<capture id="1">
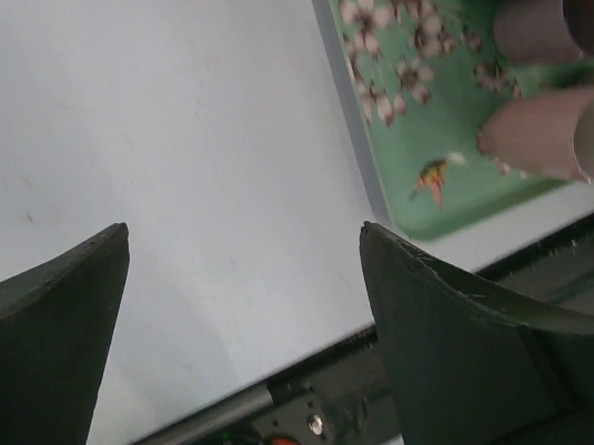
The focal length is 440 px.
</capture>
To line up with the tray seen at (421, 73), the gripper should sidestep right.
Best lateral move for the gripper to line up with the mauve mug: right.
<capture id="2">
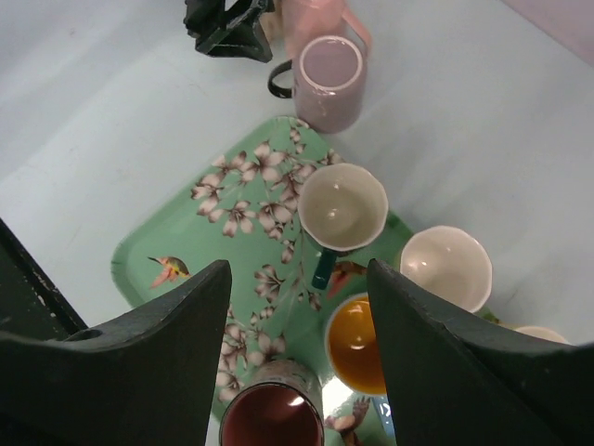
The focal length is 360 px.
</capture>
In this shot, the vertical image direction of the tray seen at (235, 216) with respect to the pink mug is down.
